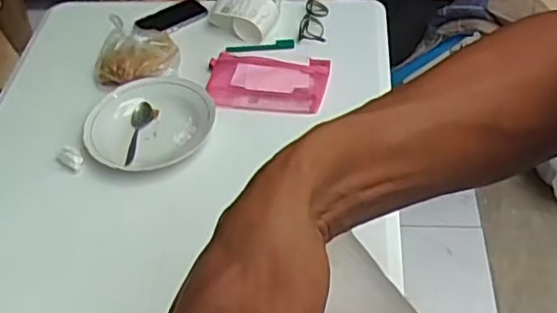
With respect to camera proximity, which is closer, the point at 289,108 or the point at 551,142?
the point at 551,142

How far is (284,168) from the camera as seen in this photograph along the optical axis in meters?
0.307

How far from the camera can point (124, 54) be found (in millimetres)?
1189

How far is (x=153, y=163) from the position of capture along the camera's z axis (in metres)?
1.054

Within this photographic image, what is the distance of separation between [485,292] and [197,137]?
57.13 inches

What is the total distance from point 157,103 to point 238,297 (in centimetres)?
90.3

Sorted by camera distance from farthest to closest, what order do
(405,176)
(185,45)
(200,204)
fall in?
(185,45) → (200,204) → (405,176)

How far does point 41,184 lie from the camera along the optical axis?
3.492ft

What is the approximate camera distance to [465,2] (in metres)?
1.384

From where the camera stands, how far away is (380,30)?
1.365m

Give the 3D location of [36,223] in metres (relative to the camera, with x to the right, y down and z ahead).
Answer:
(-0.400, 0.110, 1.038)

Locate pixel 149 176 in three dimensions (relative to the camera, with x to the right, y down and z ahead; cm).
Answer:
(-21.7, 3.4, 105.6)

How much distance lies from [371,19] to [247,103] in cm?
38.9

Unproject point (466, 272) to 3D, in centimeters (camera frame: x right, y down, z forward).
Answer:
(64.7, 39.9, 213.4)

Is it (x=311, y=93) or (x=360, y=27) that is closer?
(x=311, y=93)

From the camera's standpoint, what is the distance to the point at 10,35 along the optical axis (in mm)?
2408

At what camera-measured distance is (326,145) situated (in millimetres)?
319

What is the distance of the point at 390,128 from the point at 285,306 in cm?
12.0

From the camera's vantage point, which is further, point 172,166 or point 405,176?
point 172,166

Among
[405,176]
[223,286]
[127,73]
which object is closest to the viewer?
[223,286]

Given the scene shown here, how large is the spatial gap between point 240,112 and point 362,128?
0.812m

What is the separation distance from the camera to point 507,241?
5.661 ft

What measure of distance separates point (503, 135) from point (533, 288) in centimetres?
147.1
